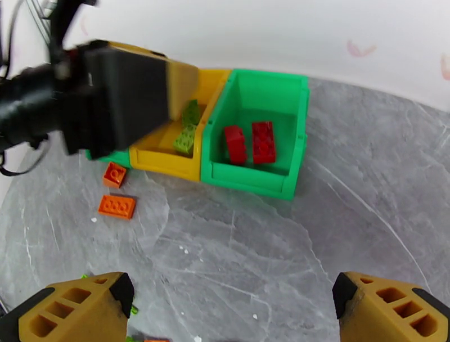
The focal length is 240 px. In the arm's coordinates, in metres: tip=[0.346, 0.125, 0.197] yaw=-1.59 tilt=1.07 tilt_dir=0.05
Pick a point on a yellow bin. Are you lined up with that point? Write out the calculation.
Yellow bin: pixel (163, 160)
Spot straight below the gripper: (255, 302)
Offset right in the image ~ -0.117 m
Offset up in the image ~ 0.184 m
Image right, in the arm's axes = (cos(yaw), sin(yaw)) = (cos(-1.59), sin(-1.59)) = (-0.019, -1.000)
Image up, in the arm's axes = (-sin(yaw), cos(yaw)) = (1.000, -0.019)
Move = offset right * image right + offset up * image up = -0.117 * (-0.019, -1.000) + 0.184 * (1.000, -0.019) = (0.186, 0.114) m
Goal = tip + move = (0.346, 0.125) + (0.186, 0.114) = (0.532, 0.239) m
Length of the move = sqrt(0.186**2 + 0.114**2) = 0.218 m
Lined up (within 0.02 m)? 0.218 >= 0.02, so no
